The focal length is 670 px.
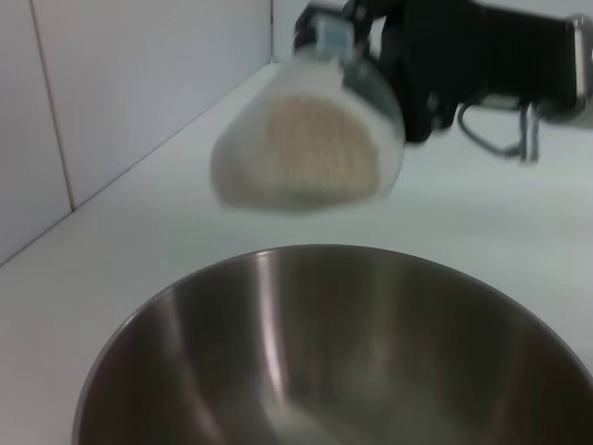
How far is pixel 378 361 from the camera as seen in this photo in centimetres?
38.5

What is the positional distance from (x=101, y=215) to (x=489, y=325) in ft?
1.127

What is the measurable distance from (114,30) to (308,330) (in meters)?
0.321

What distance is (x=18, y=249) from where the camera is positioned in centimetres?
51.5

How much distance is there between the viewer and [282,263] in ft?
1.228

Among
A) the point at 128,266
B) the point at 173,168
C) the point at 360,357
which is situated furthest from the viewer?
the point at 173,168

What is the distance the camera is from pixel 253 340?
377mm

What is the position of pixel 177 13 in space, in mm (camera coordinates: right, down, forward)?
(-112, -196, 638)

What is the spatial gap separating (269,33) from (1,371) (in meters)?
0.557

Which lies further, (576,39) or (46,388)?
(46,388)

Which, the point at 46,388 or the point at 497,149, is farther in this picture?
the point at 497,149

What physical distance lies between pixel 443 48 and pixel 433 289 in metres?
0.126

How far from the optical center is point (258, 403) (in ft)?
1.240

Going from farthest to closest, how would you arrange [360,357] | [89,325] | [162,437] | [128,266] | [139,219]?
[139,219] > [128,266] > [89,325] > [360,357] > [162,437]

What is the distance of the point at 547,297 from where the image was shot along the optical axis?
0.483 metres

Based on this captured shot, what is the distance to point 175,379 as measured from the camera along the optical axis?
0.344m

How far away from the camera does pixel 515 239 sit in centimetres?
54.3

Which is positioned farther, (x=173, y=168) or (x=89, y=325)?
(x=173, y=168)

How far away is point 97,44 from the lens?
54.2cm

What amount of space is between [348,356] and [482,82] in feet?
0.547

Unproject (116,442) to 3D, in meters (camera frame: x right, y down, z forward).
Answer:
(-0.080, 0.098, 0.298)

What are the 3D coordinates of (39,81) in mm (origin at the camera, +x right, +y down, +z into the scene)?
(-187, -103, 493)

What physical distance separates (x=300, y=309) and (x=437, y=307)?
0.076 meters
